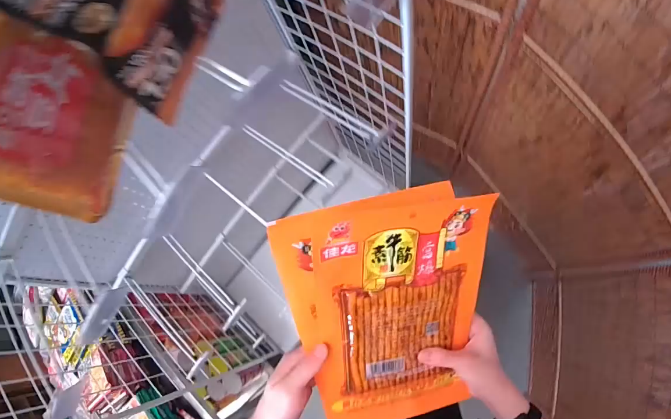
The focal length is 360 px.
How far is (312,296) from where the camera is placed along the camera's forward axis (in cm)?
31.2

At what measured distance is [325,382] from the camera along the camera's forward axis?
0.344 m

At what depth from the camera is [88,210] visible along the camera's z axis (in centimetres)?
28.5

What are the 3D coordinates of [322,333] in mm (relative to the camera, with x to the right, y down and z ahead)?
(-13, 118, 326)

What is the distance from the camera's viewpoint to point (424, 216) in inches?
11.87

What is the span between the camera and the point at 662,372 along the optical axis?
41.3cm

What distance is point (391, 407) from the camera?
0.367 m

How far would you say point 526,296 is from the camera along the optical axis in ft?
4.633

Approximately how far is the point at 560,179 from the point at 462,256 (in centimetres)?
55.8

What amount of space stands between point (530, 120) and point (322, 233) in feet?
1.990

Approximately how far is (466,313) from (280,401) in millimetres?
218

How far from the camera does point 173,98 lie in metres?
0.294

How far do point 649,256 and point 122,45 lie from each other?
2.775ft

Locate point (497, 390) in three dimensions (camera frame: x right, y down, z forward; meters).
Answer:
(0.187, 0.207, 0.343)

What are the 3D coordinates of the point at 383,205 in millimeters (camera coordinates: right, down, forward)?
(39, -3, 289)

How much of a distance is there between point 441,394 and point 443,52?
26.96 inches

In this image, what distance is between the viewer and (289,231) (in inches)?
11.78

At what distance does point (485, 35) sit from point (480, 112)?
29.0cm
